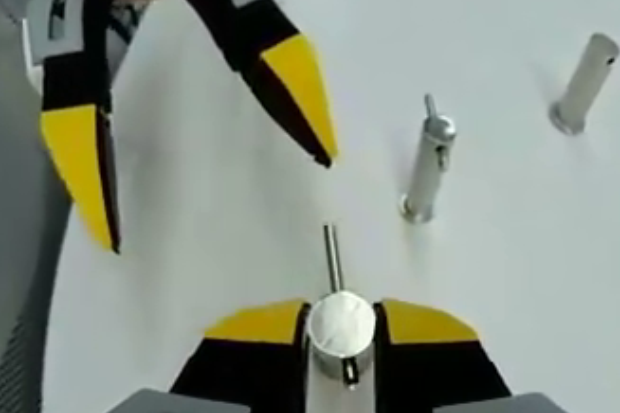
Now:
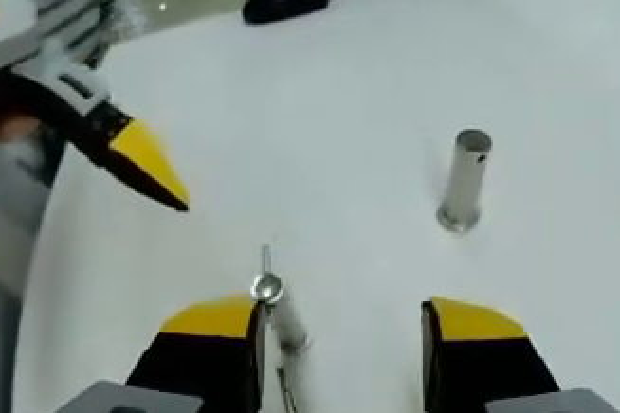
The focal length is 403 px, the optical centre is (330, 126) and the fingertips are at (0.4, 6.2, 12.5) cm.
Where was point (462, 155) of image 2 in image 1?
[592, 54]
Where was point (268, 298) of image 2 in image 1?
[445, 137]
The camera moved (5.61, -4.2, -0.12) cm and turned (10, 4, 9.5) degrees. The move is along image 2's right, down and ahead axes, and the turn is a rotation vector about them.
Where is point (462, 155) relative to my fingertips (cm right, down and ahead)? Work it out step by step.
Match in image 1: (592, 54)
Lens distortion: too large to triangulate
Depth by eye ~ 20.0 cm
Right of the camera ~ 6.8 cm
Down from the camera ~ 1.5 cm
Offset = (right, down, depth) - fingertips = (6.8, 1.5, 20.0) - (0.4, 6.2, 12.5) = (6.4, -4.7, 7.5) cm
Between the fingers? no
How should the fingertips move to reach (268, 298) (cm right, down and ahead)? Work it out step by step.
Match in image 1: (445, 137)
Lens distortion: large, but it mostly cancels out here
With the camera's turn undone = (445, 137) rotated by (-10, -4, -9.5) degrees = (423, 190)
Parallax in x = 423 - 268 = 155 px
Pixels from centre = 423 - 330 = 93 px
Depth = (focal length * move right - pixels from centre * move ahead) / parallax = (403 * 5.61 - 93 * (-0.12)) / 155 = (2260.83 - (-11.16)) / 155 = 2271.99 / 155 = 14.7 cm
Right of the camera ~ -2.4 cm
Down from the camera ~ 6.7 cm
Offset = (right, down, depth) - fingertips = (-2.4, 6.7, 14.7) - (0.4, 6.2, 12.5) = (-2.8, 0.5, 2.2) cm
Between the fingers? no
